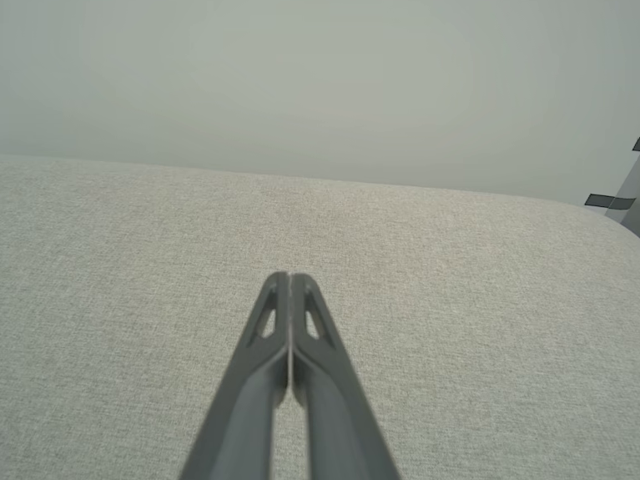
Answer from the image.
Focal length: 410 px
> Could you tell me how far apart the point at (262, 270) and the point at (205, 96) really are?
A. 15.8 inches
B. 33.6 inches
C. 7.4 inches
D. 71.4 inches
A.
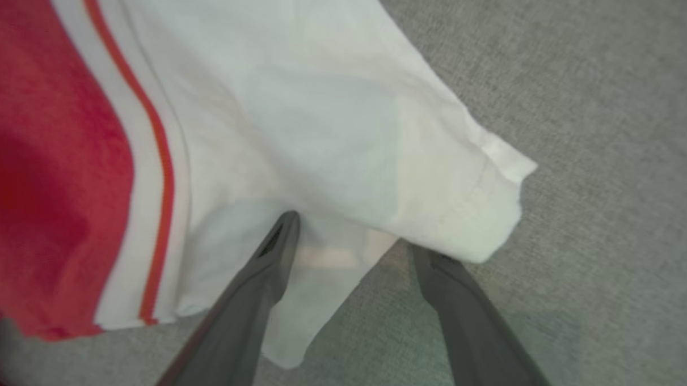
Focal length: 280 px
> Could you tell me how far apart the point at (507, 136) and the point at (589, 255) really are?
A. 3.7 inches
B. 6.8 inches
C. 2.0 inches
C.
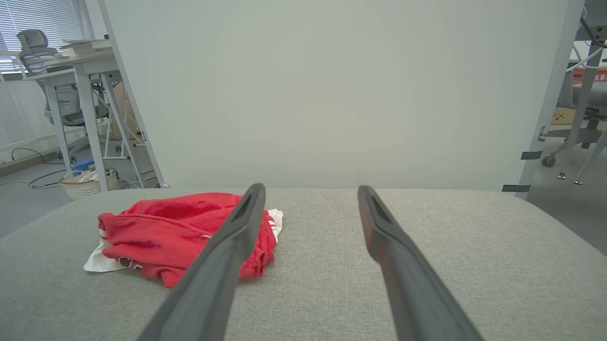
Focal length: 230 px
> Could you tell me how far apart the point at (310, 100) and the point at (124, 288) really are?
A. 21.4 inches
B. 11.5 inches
A.
